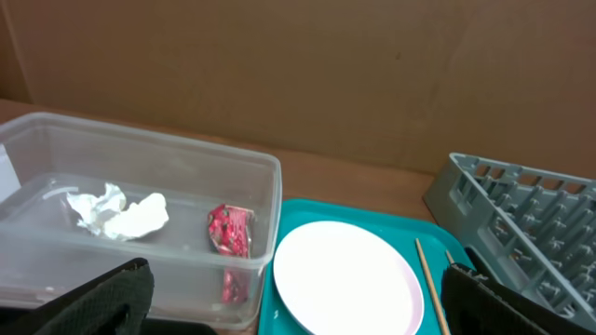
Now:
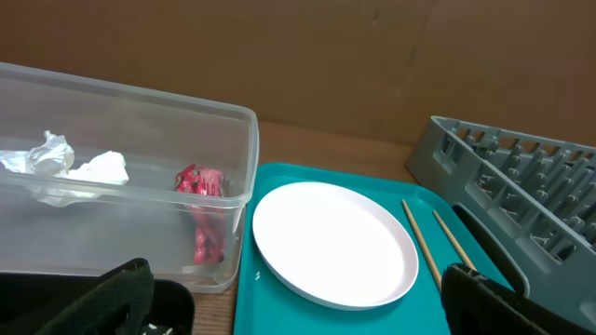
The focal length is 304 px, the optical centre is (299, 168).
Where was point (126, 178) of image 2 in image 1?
[167, 219]
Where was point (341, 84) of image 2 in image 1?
[363, 118]
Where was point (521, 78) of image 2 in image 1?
[546, 114]
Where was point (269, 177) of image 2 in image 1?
[290, 213]
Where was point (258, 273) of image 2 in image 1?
[276, 311]
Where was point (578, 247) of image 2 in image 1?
[579, 311]
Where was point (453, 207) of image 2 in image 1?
[466, 248]
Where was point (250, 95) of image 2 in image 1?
[276, 127]
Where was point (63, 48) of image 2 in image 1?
[114, 85]
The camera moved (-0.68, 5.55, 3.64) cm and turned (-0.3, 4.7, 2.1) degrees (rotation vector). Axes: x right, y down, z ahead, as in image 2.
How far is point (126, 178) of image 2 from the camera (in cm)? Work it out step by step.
Same point in image 1: (167, 219)
Lens distortion: small
With the camera's turn undone = (167, 219) rotated by (0.3, -4.7, -2.1) degrees = (138, 225)
Parallax in y = 225 - 178 = 47 px
Pixels from centre = 225 - 168 = 57 px
Depth = (focal length × move down - pixels from centre × move ahead) / parallax = (304 × 5.55 - 57 × 3.64) / 47 = (1687.2 - 207.48) / 47 = 1479.72 / 47 = 31.5 cm
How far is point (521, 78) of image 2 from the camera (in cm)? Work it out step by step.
Same point in image 1: (546, 114)
Lens distortion: small
With the camera's turn undone = (546, 114) rotated by (0.3, -4.7, -2.1) degrees = (505, 108)
Parallax in y = 108 - 78 = 30 px
Pixels from centre = 108 - 168 = -60 px
Depth = (focal length × move down - pixels from centre × move ahead) / parallax = (304 × 5.55 - (-60) × 3.64) / 30 = (1687.2 - (-218.4)) / 30 = 1905.6 / 30 = 63.5 cm
